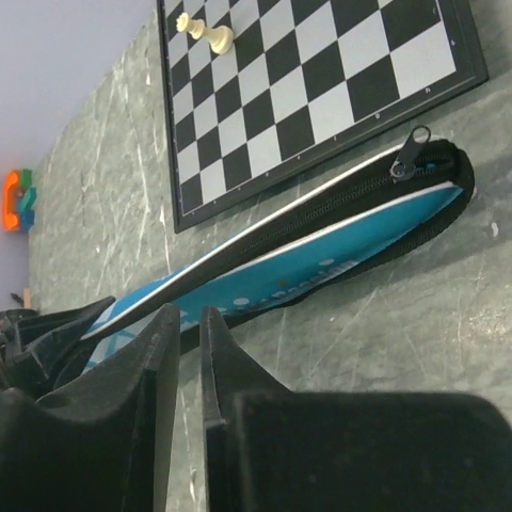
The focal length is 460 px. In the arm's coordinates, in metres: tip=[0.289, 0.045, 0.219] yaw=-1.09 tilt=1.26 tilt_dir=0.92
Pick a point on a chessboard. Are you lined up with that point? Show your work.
Chessboard: pixel (335, 68)
Going straight down, the gripper lands at: (477, 321)
Offset right in the picture ≈ -0.072 m
Offset up in the picture ≈ 0.189 m
Picture right, in the arm's axes = (cos(yaw), sin(yaw)) = (cos(-1.09), sin(-1.09)) = (0.462, -0.887)
Picture up, in the arm's axes = (-sin(yaw), cos(yaw)) = (0.887, 0.462)
Move = offset right × picture right + offset up × picture up = -0.072 × (0.462, -0.887) + 0.189 × (0.887, 0.462) = (0.134, 0.151) m
Target = tip + move = (0.289, 0.045) + (0.134, 0.151) = (0.423, 0.196) m
Length of the move = √(0.134² + 0.151²) = 0.202 m
Lined up (within 0.02 m)? 0.202 ≥ 0.02, so no
